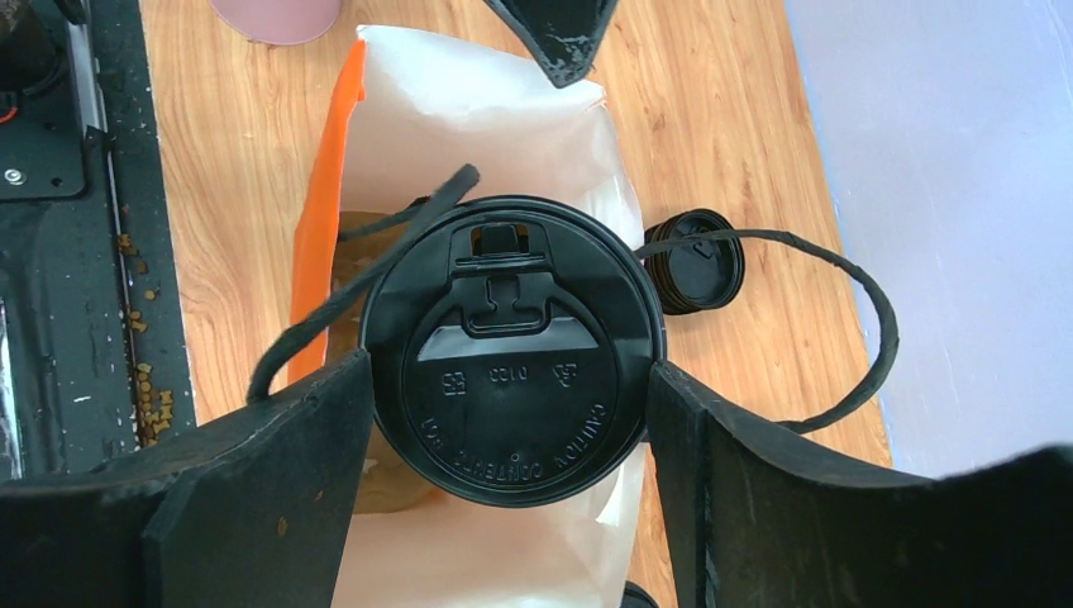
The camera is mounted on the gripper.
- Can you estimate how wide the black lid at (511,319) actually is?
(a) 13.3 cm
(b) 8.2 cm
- (b)
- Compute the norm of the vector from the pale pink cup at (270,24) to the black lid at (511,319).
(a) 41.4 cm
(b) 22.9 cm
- (a)
